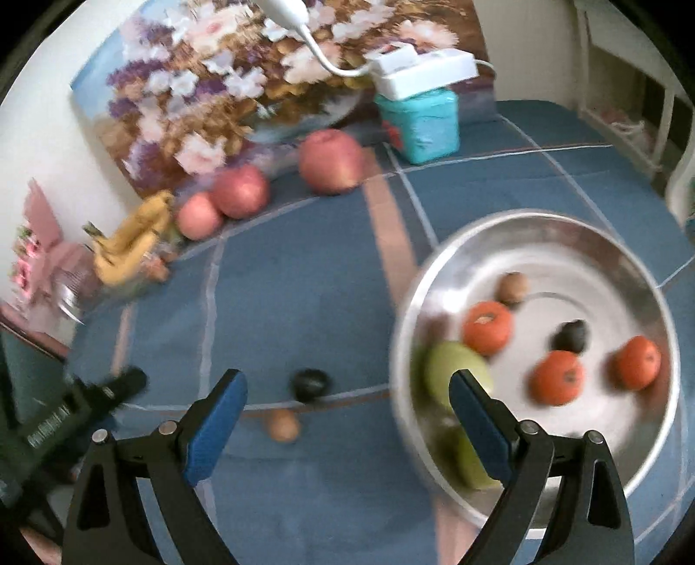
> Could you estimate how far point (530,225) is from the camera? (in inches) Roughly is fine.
7in
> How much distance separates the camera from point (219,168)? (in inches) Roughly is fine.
13in
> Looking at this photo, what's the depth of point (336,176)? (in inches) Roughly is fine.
10in
